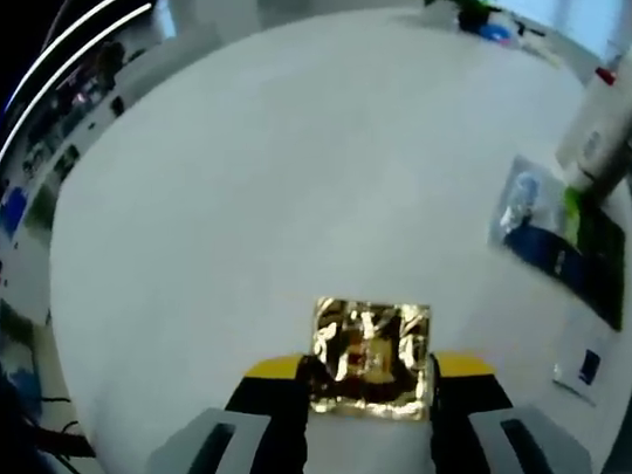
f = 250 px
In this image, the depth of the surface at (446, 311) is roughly 0.12 meters.
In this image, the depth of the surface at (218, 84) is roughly 0.38 meters.
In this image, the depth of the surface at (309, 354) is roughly 0.12 meters.
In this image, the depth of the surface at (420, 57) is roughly 0.33 meters.
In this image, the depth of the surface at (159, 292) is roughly 0.16 meters.
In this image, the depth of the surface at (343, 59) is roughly 0.35 meters.
